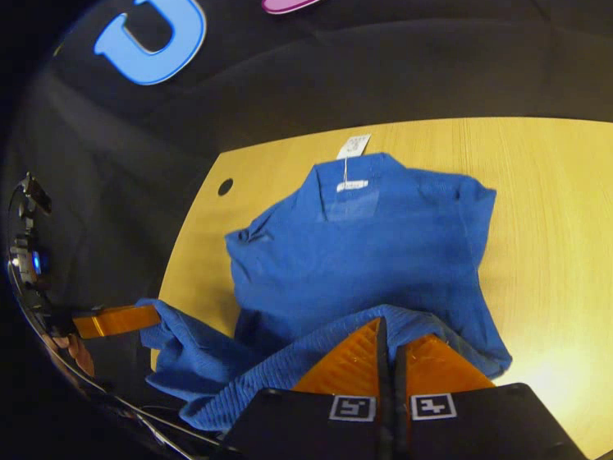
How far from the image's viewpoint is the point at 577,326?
6.27 inches

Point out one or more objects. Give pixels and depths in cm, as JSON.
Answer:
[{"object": "table", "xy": [593, 260], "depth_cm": 17.4}, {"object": "black cloth wall", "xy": [429, 71], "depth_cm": 30.6}]

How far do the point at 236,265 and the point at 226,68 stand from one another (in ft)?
1.371

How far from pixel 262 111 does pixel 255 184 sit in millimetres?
192

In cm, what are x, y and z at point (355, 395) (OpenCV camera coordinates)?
(1.2, 6.6, 7.5)

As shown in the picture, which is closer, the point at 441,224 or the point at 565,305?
the point at 565,305

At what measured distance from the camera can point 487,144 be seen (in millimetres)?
340

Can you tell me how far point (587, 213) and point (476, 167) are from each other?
0.650 feet

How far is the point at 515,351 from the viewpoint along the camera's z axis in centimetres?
19.7

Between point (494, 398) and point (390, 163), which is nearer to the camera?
point (494, 398)

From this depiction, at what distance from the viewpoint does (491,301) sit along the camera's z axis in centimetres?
24.2

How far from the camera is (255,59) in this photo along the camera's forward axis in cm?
37.9

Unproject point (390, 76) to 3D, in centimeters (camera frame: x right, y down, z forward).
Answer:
(11.8, -28.4, 34.7)

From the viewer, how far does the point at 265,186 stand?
58.6 cm

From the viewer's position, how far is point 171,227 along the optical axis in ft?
3.852

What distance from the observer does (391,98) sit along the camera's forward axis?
1.318 ft

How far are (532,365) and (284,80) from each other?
0.629m

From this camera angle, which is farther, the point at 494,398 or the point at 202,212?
the point at 202,212
